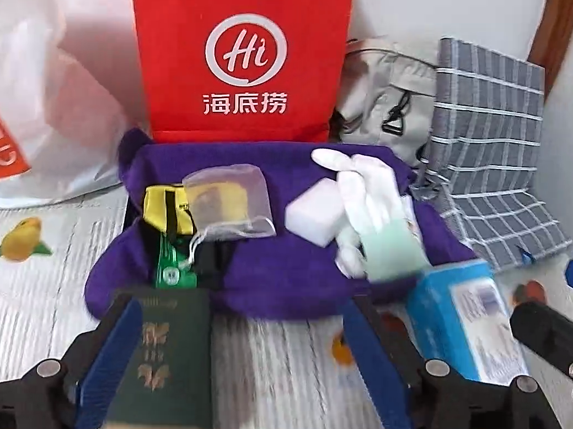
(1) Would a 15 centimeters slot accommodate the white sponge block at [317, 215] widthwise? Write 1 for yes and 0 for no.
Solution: 1
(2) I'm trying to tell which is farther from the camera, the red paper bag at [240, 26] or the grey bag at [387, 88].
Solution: grey bag
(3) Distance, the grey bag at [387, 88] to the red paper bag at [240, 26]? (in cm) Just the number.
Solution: 21.4
